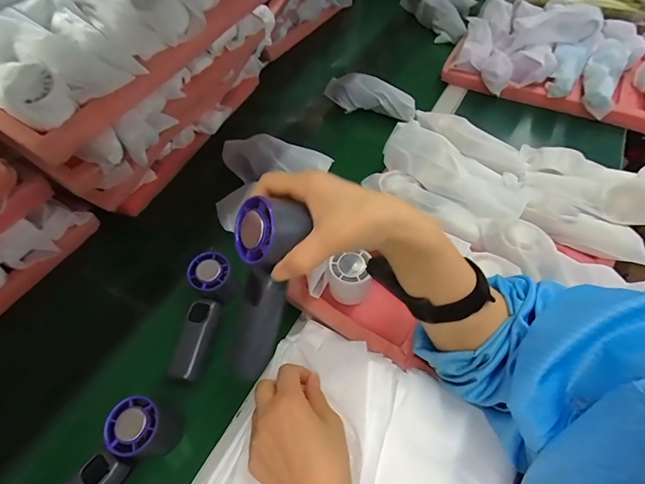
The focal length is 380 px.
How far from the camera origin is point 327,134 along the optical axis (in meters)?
0.865

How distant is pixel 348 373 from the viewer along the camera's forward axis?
388mm

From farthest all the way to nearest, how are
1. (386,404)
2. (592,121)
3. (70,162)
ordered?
(592,121) > (70,162) > (386,404)

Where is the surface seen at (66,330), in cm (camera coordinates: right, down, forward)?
(-44.4, 15.4, 65.9)

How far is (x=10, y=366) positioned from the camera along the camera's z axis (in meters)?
0.592

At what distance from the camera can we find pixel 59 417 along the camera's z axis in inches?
23.47

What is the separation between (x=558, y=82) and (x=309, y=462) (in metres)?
0.760

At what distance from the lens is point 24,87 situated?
412 millimetres

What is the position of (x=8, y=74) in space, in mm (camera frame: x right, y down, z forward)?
(-336, -180, 406)

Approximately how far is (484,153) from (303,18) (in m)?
0.613

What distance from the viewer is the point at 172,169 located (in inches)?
25.19

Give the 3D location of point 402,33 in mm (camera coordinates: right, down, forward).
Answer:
(221, -575, 1044)

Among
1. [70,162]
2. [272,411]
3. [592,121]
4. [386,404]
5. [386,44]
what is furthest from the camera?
[386,44]

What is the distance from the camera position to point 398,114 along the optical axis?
0.713 m

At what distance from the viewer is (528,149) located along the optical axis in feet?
1.917

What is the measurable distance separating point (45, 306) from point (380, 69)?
1103 millimetres

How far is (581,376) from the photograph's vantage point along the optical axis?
277 millimetres

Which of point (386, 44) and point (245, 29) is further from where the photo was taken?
point (386, 44)

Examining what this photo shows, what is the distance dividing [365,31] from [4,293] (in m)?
1.331

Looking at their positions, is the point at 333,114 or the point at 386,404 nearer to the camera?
the point at 386,404

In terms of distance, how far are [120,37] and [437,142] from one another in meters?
0.434

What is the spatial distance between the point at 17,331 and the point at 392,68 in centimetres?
114.2

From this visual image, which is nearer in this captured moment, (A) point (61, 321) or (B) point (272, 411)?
(B) point (272, 411)
